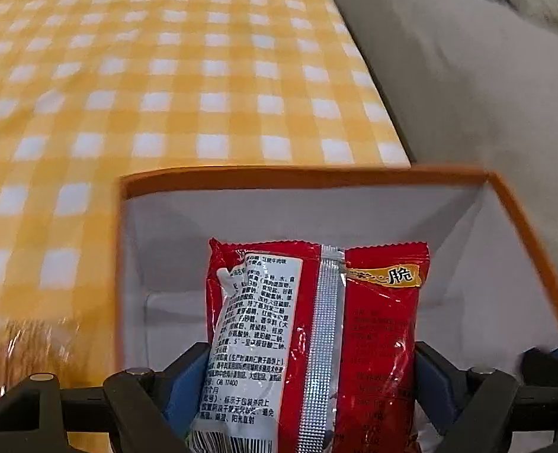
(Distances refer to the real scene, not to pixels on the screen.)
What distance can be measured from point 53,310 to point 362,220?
21.0 centimetres

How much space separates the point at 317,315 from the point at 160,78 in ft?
1.22

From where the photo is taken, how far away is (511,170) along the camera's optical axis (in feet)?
1.64

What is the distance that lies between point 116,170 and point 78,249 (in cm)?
7.9

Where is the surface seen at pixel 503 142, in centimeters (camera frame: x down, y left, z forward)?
(-11.4, -29.3, 52.1)

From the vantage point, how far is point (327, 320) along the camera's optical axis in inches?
4.99

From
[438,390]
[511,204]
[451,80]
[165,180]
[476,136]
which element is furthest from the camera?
[451,80]

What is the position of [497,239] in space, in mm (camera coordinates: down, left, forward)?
(7, -131, 242)

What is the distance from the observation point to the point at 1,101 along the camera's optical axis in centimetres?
37.6

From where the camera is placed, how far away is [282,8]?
563mm

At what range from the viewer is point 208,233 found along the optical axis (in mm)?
242

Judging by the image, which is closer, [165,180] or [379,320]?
[379,320]

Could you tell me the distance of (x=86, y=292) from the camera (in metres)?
0.28

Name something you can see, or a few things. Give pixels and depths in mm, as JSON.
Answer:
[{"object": "table", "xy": [124, 47], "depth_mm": 453}, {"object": "orange-rimmed box", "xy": [520, 219], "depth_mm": 222}, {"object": "red snack packet", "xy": [316, 355], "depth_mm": 121}]

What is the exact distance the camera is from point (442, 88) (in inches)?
24.78

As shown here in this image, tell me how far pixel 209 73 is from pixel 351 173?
0.911ft

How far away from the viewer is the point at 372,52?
32.80 inches

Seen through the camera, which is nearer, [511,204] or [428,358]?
[428,358]
